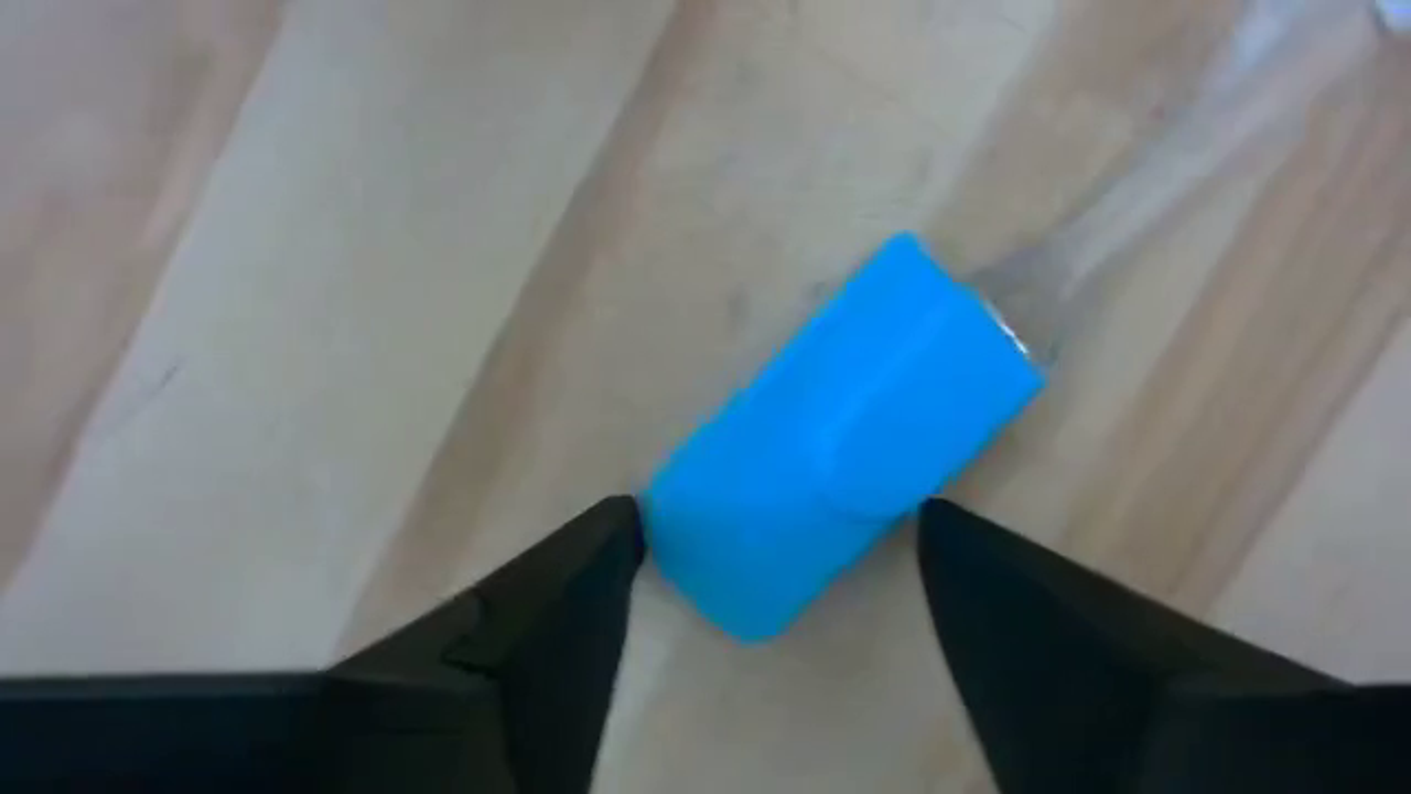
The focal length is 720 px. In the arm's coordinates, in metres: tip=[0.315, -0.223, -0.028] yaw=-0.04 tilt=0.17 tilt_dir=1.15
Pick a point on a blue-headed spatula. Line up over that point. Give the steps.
Blue-headed spatula: pixel (849, 431)
Going straight down, the gripper lands at: (777, 527)
Gap right in the picture: about 0.008 m
Gap up in the picture: about 0.017 m
Picture right, in the arm's axes = (cos(yaw), sin(yaw)) = (cos(-0.04), sin(-0.04)) = (0.999, -0.040)
Picture up, in the arm's axes = (-sin(yaw), cos(yaw)) = (0.040, 0.999)
Move = gap right * picture right + gap up * picture up = 0.008 * (0.999, -0.040) + 0.017 * (0.040, 0.999) = (0.009, 0.017) m
New position = tip + move = (0.315, -0.223) + (0.009, 0.017) = (0.324, -0.206) m
Length of the move = sqrt(0.009^2 + 0.017^2) = 0.019 m
Lined up to begin with (within 0.02 m)? 0.019 < 0.02, so yes
